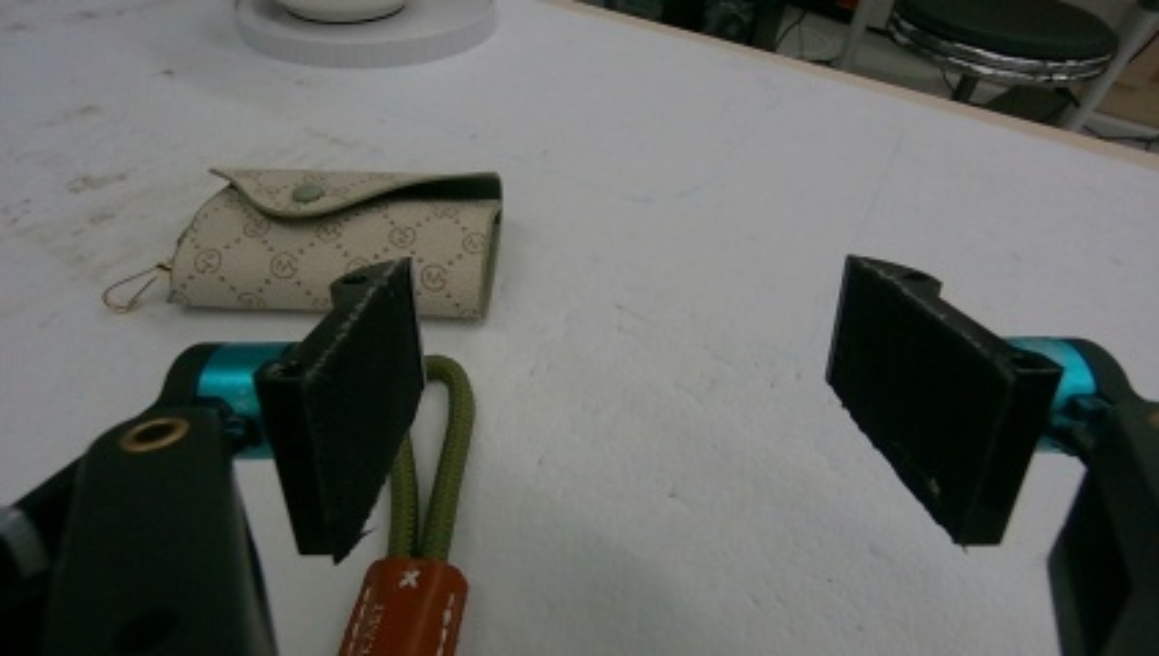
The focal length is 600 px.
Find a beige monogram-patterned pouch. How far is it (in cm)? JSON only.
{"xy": [296, 225], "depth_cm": 19.4}
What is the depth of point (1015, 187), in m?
0.290
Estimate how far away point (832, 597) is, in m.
0.146
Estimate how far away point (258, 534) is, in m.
0.149
